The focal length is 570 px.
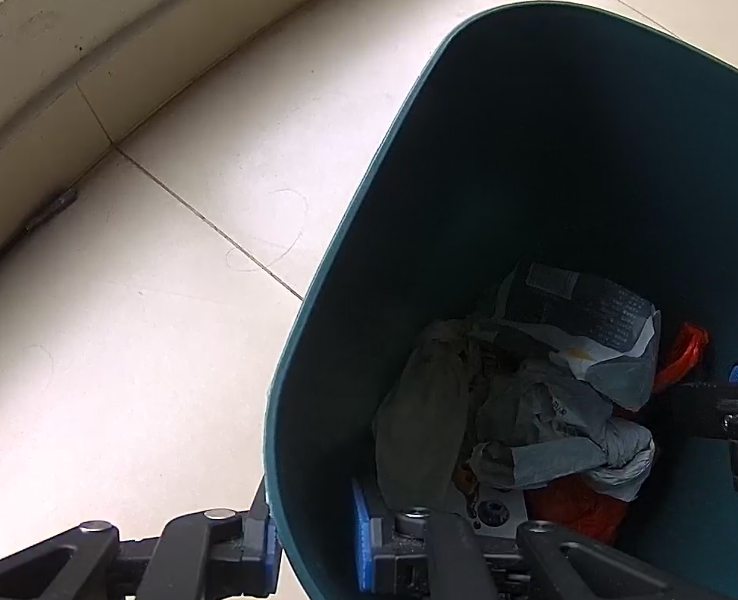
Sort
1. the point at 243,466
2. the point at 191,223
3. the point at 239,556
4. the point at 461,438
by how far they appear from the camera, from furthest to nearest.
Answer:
the point at 191,223
the point at 243,466
the point at 461,438
the point at 239,556

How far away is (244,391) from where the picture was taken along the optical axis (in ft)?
1.424

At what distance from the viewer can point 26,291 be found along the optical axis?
0.472 m

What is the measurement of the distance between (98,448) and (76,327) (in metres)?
0.113

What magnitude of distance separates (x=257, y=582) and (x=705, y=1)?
3.049 feet

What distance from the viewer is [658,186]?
0.819 ft

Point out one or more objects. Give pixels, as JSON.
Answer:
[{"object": "teal bin", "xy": [587, 97]}]

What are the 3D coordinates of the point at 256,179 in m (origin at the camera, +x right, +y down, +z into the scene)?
(-0.103, -0.112, 0.514)

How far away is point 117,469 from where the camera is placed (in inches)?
16.06

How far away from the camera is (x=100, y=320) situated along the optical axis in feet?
1.506

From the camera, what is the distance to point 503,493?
0.944 ft

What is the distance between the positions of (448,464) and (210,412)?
0.747ft

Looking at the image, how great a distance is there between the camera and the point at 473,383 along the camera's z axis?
0.293m

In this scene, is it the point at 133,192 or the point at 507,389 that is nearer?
the point at 507,389

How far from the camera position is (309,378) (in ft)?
0.447

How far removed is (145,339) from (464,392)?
11.38 inches

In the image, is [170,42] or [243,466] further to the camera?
[170,42]

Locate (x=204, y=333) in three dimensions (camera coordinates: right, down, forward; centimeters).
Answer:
(-13.5, 2.7, 45.3)
